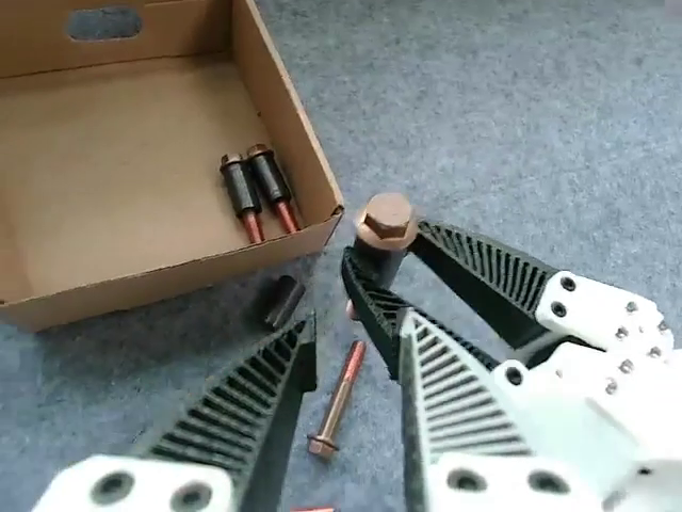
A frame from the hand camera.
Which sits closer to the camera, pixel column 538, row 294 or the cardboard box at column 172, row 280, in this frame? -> pixel column 538, row 294
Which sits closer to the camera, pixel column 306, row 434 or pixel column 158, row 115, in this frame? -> pixel column 306, row 434
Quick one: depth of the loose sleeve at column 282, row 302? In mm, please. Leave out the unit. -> 292
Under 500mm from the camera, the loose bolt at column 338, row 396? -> yep
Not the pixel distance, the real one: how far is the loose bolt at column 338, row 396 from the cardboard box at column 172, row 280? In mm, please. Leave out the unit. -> 118
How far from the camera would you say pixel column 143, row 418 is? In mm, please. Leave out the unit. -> 263
